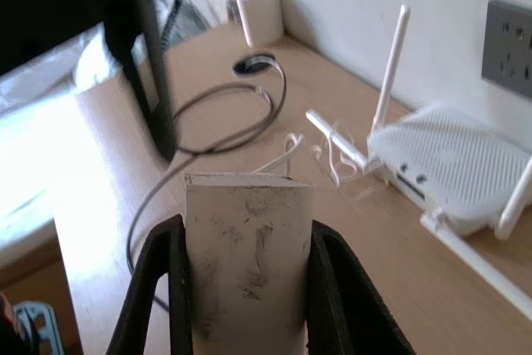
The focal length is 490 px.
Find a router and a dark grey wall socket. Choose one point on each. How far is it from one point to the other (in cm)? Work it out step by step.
Router: at (452, 164), depth ≈ 57.3 cm
Dark grey wall socket: at (523, 49), depth ≈ 48.8 cm
Difference in the image plane ≈ 10.6 cm
Depth difference = 57.3 − 48.8 = 8.5 cm
Straight-line distance = √(difference in the image plane² + depth difference²) = √(10.6² + 8.5²) = 13.6 cm
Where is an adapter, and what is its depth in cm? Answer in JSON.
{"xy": [247, 279], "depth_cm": 10.9}
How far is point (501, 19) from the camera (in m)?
0.495
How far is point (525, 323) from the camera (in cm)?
44.8
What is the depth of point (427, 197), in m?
0.558
